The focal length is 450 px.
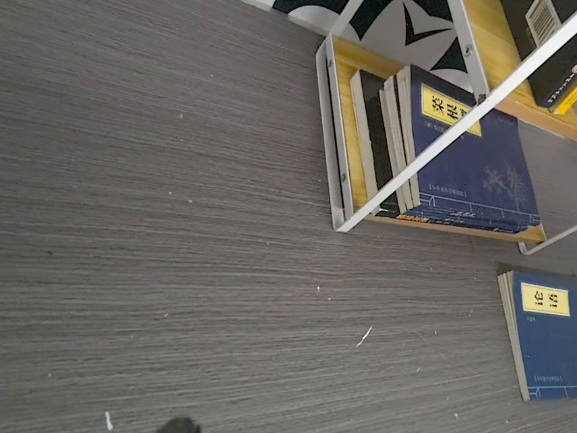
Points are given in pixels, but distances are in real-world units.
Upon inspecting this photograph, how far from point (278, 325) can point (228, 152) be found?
5.71 inches

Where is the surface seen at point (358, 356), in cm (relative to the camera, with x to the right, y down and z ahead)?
(6.2, 11.0, 38.6)

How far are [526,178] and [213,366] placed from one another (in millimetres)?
367

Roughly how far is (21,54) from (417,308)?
1.201 feet

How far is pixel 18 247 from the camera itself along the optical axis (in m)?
0.33

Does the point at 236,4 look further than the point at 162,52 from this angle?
Yes

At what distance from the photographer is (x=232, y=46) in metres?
0.46

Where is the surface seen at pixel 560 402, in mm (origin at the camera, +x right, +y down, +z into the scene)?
(306, 201, 462)

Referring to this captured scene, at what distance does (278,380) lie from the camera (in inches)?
13.86

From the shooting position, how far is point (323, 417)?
35.4 cm

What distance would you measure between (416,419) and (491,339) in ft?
0.45

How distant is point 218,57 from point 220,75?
0.063ft

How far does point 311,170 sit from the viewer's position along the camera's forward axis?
0.45 meters

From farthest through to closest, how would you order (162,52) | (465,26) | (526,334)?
(526,334), (162,52), (465,26)

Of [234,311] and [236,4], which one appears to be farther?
[236,4]

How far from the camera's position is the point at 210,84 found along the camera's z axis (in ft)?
1.43

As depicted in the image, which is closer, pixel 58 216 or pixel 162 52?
pixel 58 216

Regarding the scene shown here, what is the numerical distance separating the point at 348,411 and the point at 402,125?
233 mm

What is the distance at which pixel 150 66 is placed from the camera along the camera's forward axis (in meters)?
0.42

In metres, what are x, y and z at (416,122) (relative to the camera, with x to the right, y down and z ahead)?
(0.118, -0.081, 0.398)

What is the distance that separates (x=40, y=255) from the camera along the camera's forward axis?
32.9 centimetres

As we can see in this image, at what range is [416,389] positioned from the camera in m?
0.40

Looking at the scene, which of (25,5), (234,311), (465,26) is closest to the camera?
(465,26)
